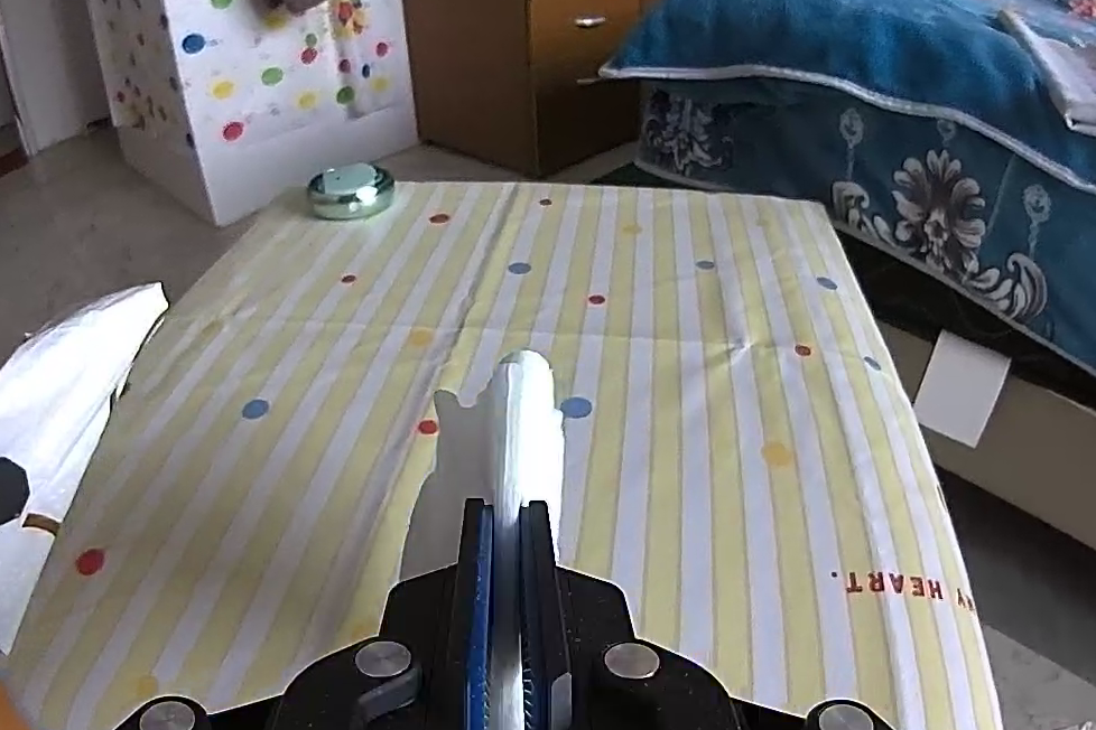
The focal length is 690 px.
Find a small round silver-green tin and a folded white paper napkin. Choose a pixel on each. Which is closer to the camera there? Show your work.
Small round silver-green tin: at (351, 190), depth ~ 46.4 cm
Folded white paper napkin: at (513, 446), depth ~ 12.0 cm
Comparison: 12.0 < 46.4
Closer: folded white paper napkin
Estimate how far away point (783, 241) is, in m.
0.421
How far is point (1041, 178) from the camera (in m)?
0.375
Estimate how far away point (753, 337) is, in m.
0.338
